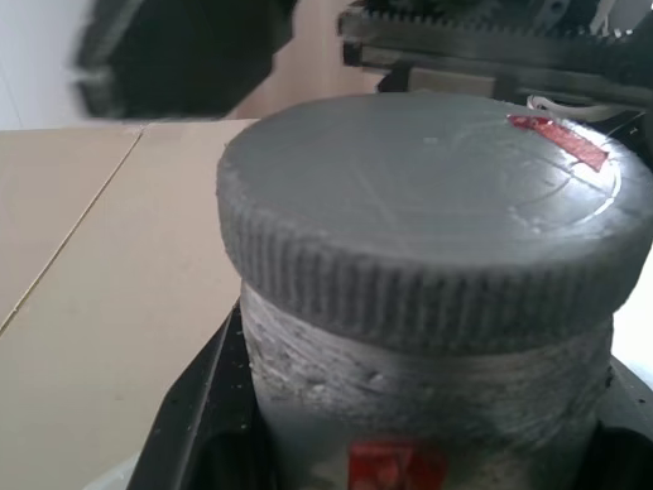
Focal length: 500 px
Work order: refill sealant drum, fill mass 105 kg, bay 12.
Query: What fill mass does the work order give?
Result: 105 kg
Query: Depth ordering question: the point at (140, 173) in front of the point at (85, 52) relative to the camera?
Result: No
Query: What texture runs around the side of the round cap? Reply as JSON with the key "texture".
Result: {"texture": "vertical ridges"}
Query: Depth of the jar near (418, 397) from the viewer? A rough figure will do.
Result: About 2 in
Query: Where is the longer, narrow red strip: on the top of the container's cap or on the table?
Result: On top of the cap
Query: How far from the camera would you say the point at (531, 472) is? A rough figure will do.
Result: About 2 in
Query: The point at (231, 418) or the point at (114, 262), which one's closer?
Result: The point at (231, 418)
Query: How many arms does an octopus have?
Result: Eight
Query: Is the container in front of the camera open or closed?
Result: The container is closed.
